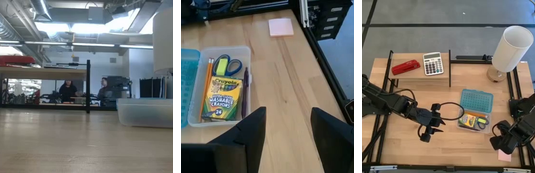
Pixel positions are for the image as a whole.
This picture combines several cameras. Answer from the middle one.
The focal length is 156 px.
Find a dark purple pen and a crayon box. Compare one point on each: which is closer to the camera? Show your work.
Dark purple pen: pixel (245, 91), depth ≈ 38.1 cm
Crayon box: pixel (222, 100), depth ≈ 34.5 cm
Depths: 34.5 < 38.1
Closer to the camera: crayon box
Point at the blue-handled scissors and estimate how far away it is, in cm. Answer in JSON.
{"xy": [229, 65], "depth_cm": 42.5}
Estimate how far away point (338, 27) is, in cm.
68.3
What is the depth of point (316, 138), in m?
0.10
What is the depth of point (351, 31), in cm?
168.9
